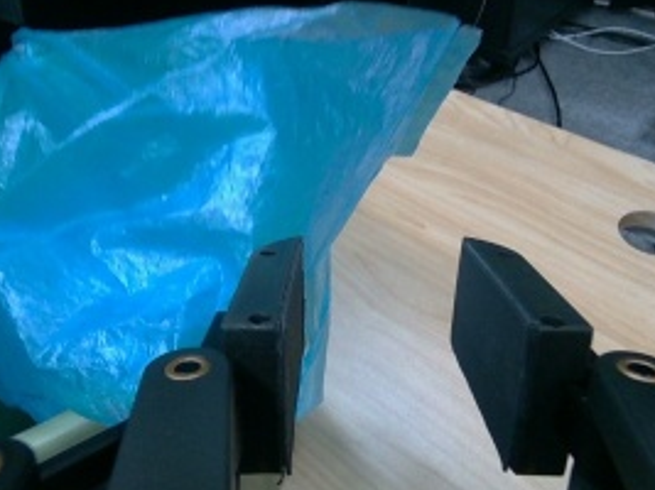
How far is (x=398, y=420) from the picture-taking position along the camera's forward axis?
32.1cm

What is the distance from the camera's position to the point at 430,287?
0.391 meters

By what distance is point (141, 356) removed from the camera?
130 millimetres

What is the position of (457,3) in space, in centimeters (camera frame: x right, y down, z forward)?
(38.7, -72.0, 160.3)

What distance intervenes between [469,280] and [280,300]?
0.124ft

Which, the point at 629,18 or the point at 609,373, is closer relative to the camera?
the point at 609,373

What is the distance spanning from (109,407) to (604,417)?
0.103 metres

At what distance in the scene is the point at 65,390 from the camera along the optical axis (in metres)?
0.127

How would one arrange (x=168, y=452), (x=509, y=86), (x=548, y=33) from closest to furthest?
(x=168, y=452)
(x=509, y=86)
(x=548, y=33)

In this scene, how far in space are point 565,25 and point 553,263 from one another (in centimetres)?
188.7

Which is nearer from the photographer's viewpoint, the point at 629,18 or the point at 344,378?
the point at 344,378

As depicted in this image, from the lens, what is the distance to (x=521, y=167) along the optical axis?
479 mm

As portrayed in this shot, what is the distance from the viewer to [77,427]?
11.9 centimetres

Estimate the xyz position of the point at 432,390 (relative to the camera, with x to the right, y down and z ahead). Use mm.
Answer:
(66, 92, 333)

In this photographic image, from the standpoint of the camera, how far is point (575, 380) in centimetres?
7.3

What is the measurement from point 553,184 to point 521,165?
0.036 metres

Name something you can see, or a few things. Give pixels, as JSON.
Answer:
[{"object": "bag", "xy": [128, 172]}]

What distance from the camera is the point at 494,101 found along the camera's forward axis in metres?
1.656
